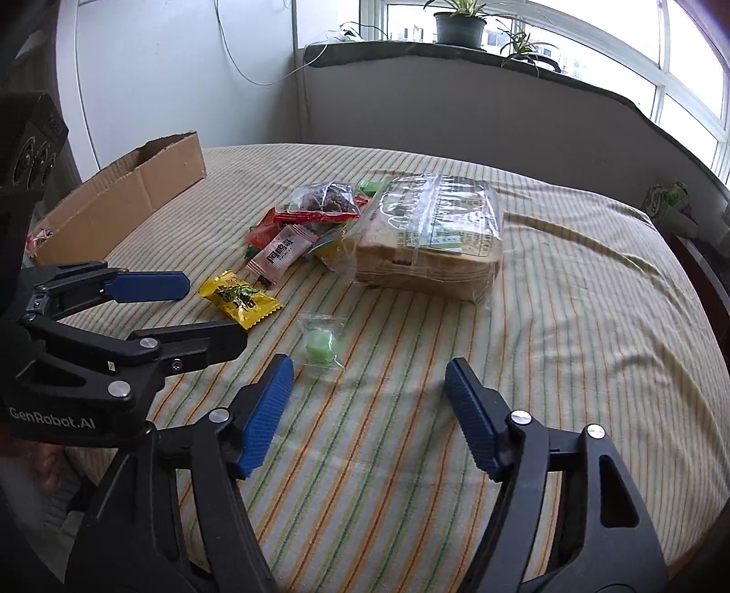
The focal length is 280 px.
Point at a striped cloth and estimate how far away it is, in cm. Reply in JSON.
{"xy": [368, 493], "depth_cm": 8.7}
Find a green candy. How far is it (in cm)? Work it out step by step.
Position in the image: (320, 345)
Edge pixels: (305, 347), (336, 347)
Size in pixels = 336 - 305 = 31 px
Real size ≈ 1.5 cm
Depth = focal length * real size / size in pixels = 280 * 1.5 / 31 = 13.5 cm
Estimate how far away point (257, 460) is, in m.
0.069
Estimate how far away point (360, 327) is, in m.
0.143
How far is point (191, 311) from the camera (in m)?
0.149
